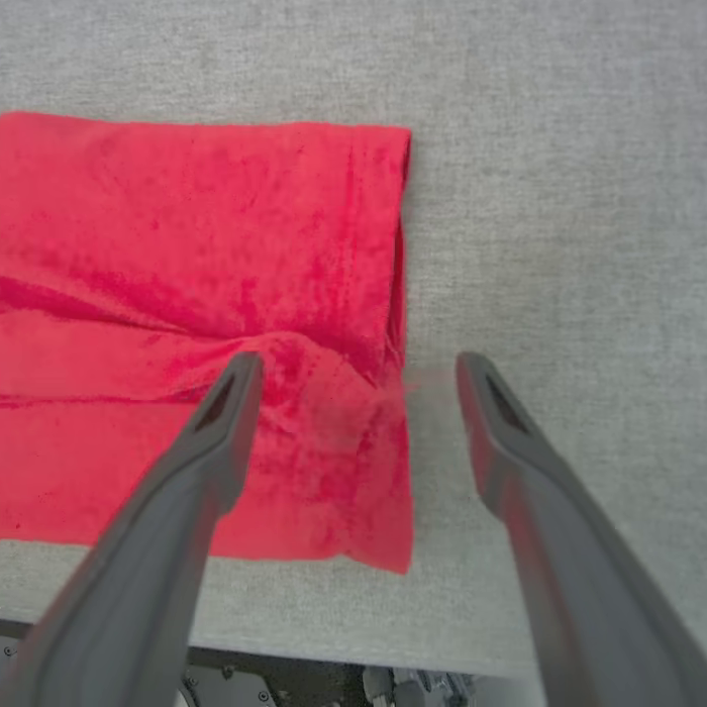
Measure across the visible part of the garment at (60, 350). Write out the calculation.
Physical span ≈ 13.6 cm
Opposite edges: (53, 540), (69, 118)
Span in the image = √((69 − 53)² + (540 − 118)²) = 422 px
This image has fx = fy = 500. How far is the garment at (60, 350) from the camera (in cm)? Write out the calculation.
Depth = focal length × physical span / span in the image = 500 × 13.6 / 422 = 16.1 cm
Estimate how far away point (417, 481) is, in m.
0.156
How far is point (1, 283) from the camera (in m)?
0.153
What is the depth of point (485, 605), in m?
0.158
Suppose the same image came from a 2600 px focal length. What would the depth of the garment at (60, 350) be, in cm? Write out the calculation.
Depth = focal length × physical span / span in the image = 2600 × 13.6 / 422 = 83.8 cm
